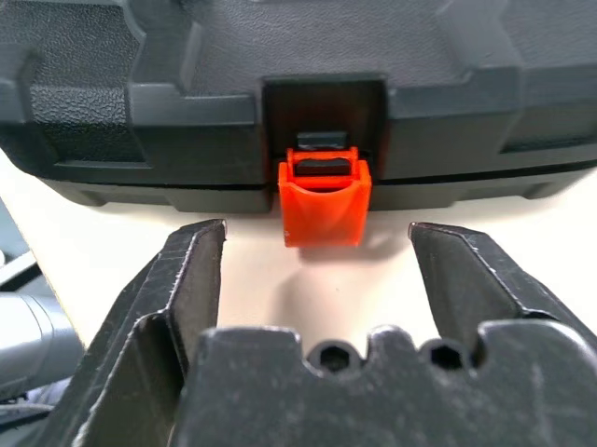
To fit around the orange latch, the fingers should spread 27 mm.
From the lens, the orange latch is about 110 mm away.
